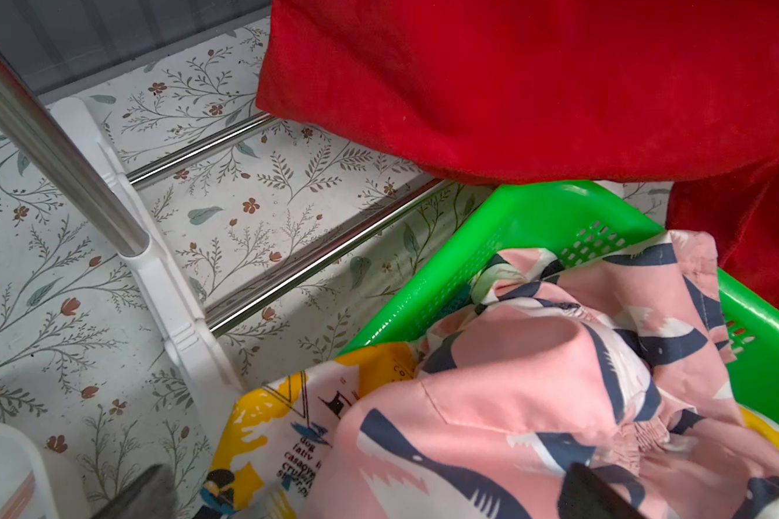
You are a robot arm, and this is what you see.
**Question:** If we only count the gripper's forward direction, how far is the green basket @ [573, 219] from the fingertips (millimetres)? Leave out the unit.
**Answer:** 228

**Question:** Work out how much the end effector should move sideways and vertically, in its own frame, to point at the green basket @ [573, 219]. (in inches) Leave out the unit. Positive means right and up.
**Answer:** 6.5, -1.0

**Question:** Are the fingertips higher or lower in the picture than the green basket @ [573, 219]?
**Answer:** lower

